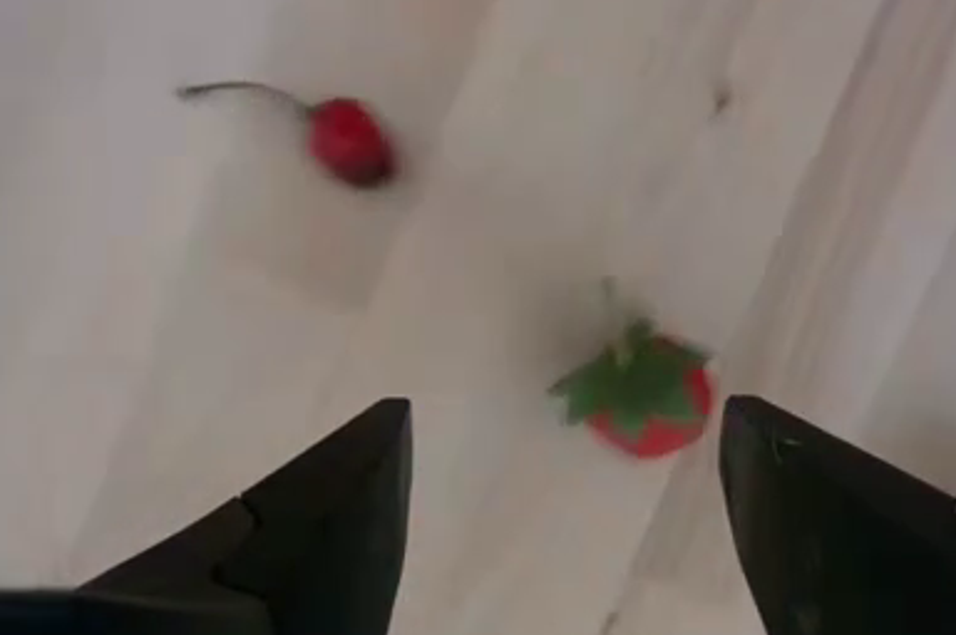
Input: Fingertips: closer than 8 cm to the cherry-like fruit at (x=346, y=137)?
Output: no
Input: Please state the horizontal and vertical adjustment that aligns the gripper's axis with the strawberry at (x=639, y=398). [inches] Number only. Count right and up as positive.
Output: (1.3, -1.7)
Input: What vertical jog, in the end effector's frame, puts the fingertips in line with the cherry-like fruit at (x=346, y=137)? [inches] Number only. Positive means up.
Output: 1.0
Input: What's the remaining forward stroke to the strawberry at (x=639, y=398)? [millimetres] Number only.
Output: 95
